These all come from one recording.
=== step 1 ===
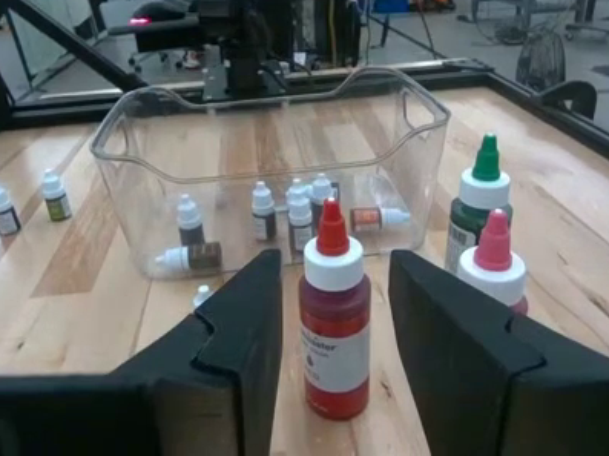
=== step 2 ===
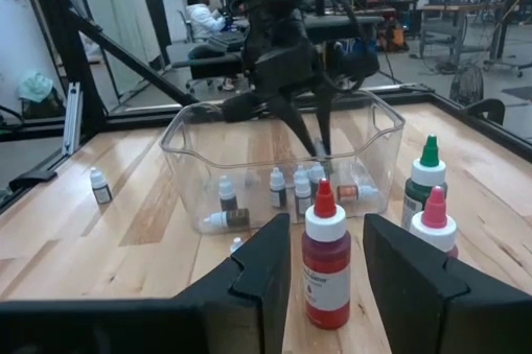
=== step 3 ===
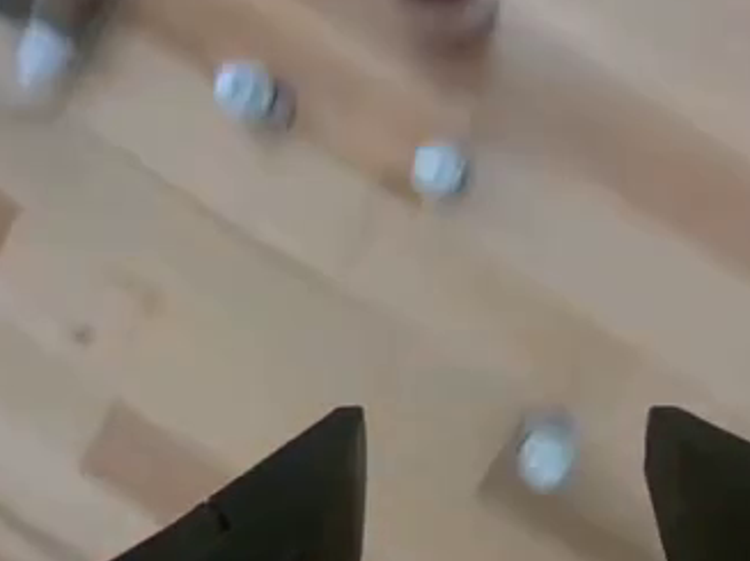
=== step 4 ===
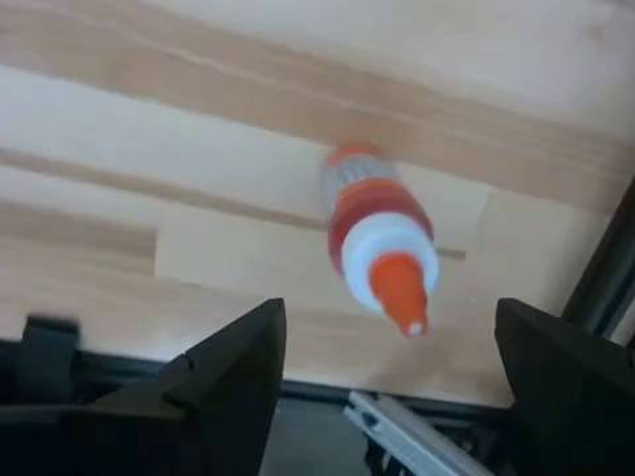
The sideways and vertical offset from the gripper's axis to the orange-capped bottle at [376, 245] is 0.3 cm left and 1.2 cm up.
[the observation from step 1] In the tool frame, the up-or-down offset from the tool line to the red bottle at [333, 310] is 7.8 cm down.
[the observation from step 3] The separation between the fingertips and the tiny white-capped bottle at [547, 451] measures 17.4 cm.
